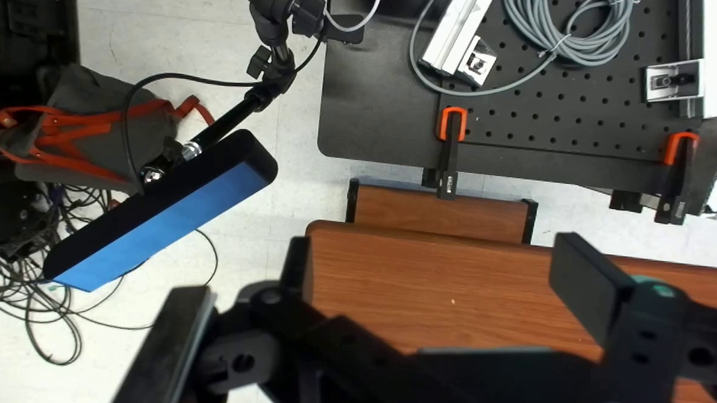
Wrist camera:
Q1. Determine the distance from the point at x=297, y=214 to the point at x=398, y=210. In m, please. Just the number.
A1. 0.339

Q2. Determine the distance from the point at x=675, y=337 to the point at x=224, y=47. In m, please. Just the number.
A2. 1.316

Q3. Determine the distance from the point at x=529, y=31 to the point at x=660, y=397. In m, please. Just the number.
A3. 0.523

